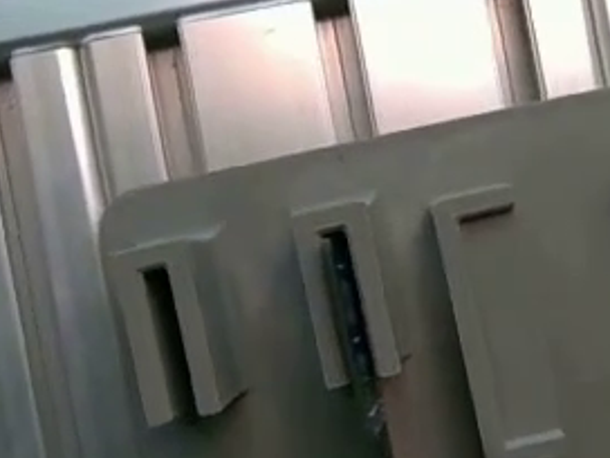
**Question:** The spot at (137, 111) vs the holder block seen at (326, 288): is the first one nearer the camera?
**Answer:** No

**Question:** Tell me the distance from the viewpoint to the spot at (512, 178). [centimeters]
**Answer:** About 19.5 cm

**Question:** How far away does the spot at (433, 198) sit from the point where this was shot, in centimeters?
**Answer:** About 19.6 cm

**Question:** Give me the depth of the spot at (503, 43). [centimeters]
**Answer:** About 20.4 cm

